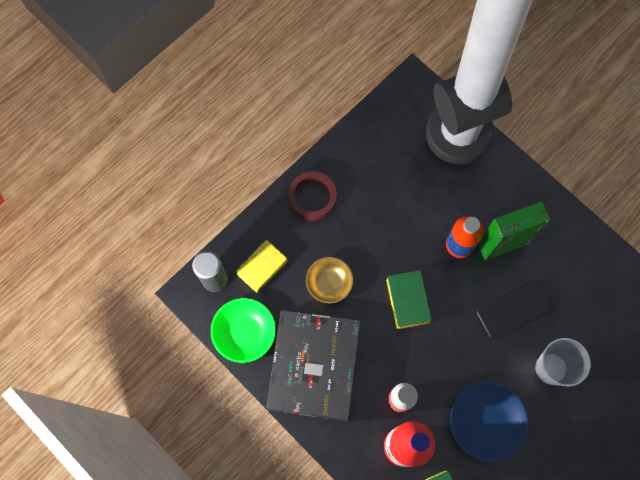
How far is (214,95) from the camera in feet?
9.171

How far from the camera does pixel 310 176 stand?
175.0 cm

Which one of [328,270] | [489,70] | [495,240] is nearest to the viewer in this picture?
[489,70]

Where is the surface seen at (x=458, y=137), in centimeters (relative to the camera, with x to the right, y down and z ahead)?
(28.3, -20.9, 171.5)

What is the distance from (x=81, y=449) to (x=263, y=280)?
47.1 cm

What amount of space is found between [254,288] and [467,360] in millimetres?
448

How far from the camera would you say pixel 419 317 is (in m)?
1.664

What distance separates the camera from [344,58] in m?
2.828

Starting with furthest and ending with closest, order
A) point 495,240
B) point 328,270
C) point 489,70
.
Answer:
point 328,270, point 495,240, point 489,70

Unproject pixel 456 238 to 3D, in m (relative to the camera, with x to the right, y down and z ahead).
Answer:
(0.265, -0.003, 1.632)

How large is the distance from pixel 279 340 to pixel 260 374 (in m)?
0.090

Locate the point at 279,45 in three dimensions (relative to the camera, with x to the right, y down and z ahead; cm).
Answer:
(-13.7, -65.8, 284.2)

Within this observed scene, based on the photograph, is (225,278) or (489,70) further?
(225,278)

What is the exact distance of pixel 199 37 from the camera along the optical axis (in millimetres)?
2852

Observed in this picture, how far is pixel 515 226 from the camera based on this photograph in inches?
61.35

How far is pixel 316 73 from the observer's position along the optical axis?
2.814 meters

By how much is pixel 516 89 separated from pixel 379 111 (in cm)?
113.6

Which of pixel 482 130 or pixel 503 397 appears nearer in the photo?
pixel 503 397

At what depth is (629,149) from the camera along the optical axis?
107.74 inches

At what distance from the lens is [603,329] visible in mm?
1687

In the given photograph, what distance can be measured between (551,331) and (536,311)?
1.96 inches

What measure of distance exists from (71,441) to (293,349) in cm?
44.8

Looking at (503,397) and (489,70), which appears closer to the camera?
(489,70)
